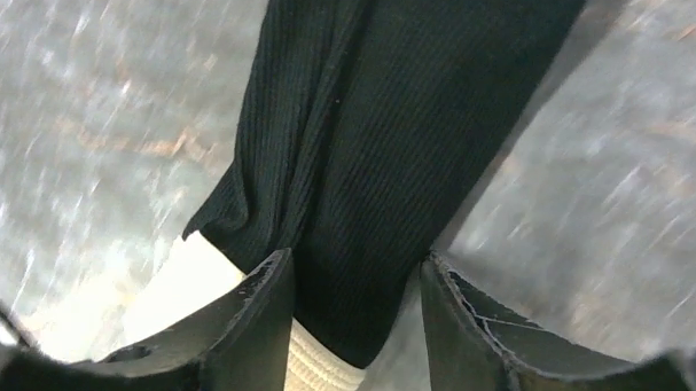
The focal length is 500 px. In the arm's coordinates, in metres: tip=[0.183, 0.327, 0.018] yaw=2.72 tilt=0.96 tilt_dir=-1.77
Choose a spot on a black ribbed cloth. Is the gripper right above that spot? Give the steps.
Black ribbed cloth: pixel (420, 18)
Where the gripper would land: (356, 260)
Offset right in the picture ≈ 0.020 m
Offset up in the picture ≈ 0.069 m
Picture right, in the arm's axes = (cos(yaw), sin(yaw)) = (cos(2.72), sin(2.72)) = (-0.912, 0.409)
Picture up, in the arm's axes = (-sin(yaw), cos(yaw)) = (-0.409, -0.912)
Move = offset right · picture right + offset up · picture up = 0.020 · (-0.912, 0.409) + 0.069 · (-0.409, -0.912) = (-0.046, -0.055) m
New position = tip + move = (0.183, 0.327) + (-0.046, -0.055) = (0.137, 0.272) m
Distance to move = √((-0.046)² + (-0.055)²) = 0.072 m
Lined up (within 0.02 m)? 0.072 ≥ 0.02, so no
